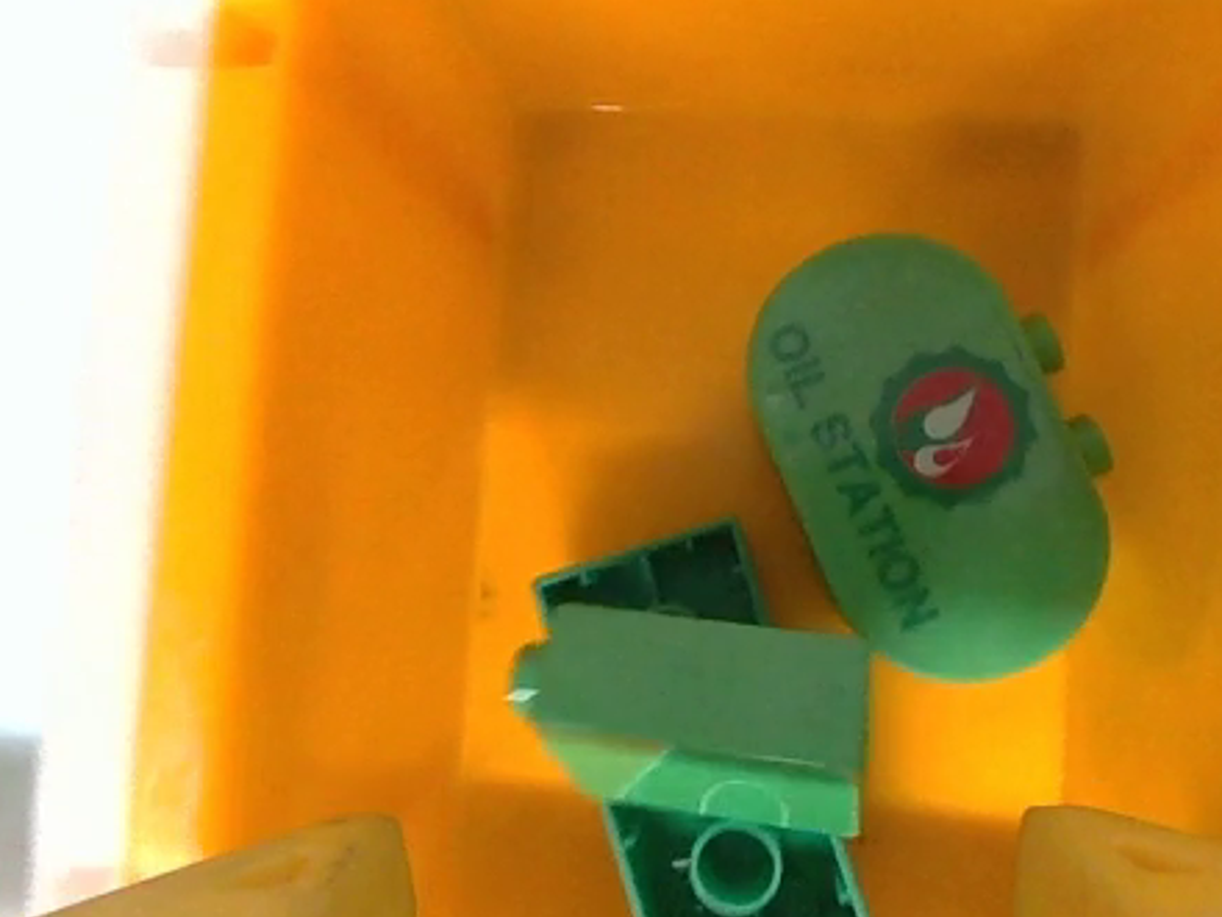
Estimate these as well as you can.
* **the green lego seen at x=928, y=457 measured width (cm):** 3.7
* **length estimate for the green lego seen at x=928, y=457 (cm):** 6.2
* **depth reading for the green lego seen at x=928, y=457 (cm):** 14.6
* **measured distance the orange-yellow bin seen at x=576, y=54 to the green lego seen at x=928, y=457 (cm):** 8.2
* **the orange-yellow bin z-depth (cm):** 16.6
